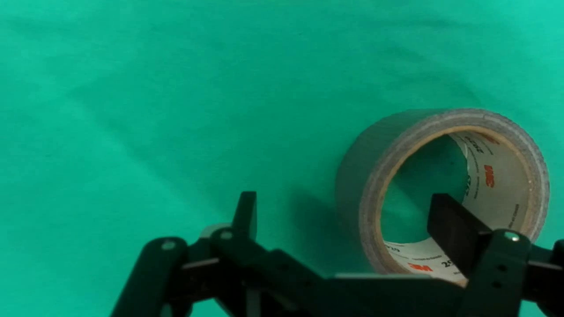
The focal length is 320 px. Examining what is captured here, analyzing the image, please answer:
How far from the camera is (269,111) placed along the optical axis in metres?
0.192

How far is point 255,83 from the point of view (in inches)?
7.42

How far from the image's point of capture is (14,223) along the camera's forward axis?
0.192 metres

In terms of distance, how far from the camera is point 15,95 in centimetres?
18.0

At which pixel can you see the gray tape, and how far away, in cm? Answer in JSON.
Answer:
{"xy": [358, 176], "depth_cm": 16.8}

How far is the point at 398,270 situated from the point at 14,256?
8.80 inches

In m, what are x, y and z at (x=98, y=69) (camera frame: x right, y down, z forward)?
(-0.103, -0.051, 0.181)

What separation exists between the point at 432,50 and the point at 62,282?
268mm

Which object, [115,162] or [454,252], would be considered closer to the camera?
[454,252]

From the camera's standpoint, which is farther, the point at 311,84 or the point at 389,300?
the point at 311,84

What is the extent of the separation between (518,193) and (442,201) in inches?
2.13

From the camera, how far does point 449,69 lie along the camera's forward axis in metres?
0.196

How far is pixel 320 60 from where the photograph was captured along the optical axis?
0.189 meters

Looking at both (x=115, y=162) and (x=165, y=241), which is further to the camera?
(x=115, y=162)

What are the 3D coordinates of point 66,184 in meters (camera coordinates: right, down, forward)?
(-0.128, 0.014, 0.191)

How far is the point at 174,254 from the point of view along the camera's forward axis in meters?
0.101

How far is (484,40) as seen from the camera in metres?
0.195
